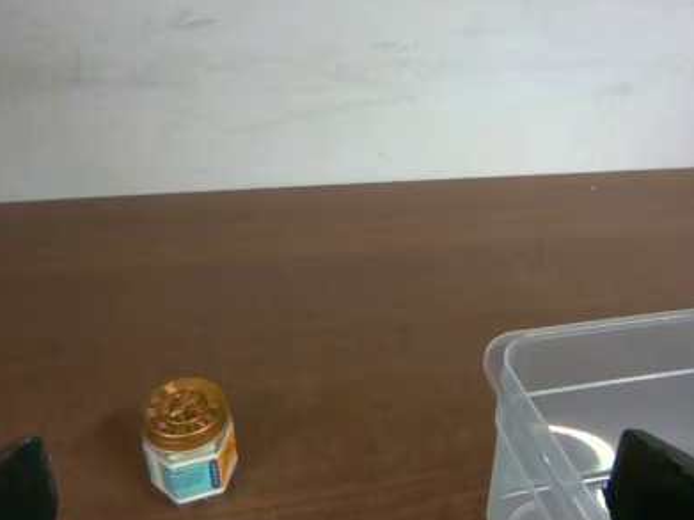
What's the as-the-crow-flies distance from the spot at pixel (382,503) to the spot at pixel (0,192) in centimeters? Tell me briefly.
They're about 52.2 centimetres apart.

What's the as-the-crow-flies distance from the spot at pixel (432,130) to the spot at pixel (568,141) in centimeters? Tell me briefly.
They're about 16.4 centimetres apart.

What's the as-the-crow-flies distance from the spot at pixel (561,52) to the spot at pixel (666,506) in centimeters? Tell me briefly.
They're about 61.7 centimetres apart.

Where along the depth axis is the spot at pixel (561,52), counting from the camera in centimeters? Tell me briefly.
61.2 centimetres from the camera.

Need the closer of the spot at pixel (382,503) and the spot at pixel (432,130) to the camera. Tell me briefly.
Going with the spot at pixel (382,503).

